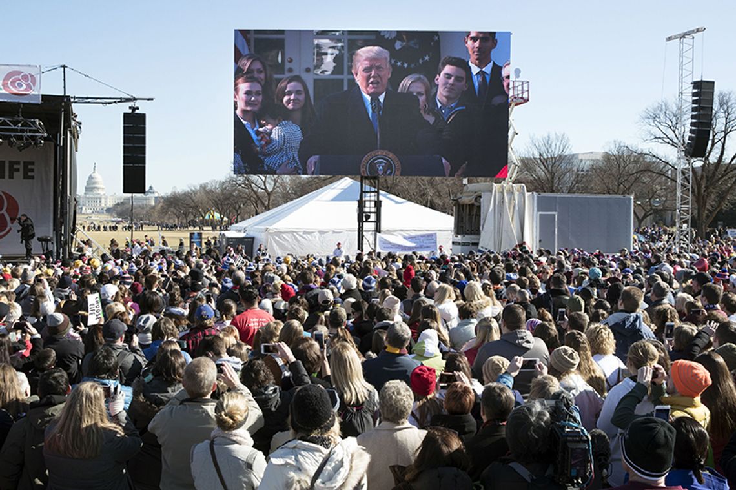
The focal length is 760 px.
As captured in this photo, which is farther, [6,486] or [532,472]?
[6,486]

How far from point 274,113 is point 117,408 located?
24422mm

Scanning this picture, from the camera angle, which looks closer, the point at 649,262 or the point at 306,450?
the point at 306,450

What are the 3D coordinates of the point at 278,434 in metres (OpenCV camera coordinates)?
(-0.55, 1.16, 4.65)

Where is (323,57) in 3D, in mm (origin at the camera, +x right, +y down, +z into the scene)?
(-1663, -7077, 28656)

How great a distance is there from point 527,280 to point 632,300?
3.87m

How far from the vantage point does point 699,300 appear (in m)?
9.93

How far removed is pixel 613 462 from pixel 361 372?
5.41ft

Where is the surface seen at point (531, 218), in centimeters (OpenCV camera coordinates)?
(604, -97, 2823)

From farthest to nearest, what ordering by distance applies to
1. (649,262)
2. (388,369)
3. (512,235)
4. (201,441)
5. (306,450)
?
(512,235)
(649,262)
(388,369)
(201,441)
(306,450)

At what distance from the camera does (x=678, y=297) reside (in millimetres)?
9250

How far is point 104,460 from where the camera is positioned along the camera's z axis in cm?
435

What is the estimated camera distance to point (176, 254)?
22344 millimetres

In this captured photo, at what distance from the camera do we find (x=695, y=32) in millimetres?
27031

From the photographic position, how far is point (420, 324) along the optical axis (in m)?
7.38

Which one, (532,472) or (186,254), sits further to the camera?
(186,254)

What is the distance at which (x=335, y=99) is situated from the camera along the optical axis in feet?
93.7

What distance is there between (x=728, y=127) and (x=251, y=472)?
51312mm

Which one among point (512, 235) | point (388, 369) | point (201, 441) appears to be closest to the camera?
point (201, 441)

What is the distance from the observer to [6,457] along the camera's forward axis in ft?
15.4

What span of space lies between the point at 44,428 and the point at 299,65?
997 inches

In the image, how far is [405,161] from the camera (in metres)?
29.0

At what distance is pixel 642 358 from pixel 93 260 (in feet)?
54.9
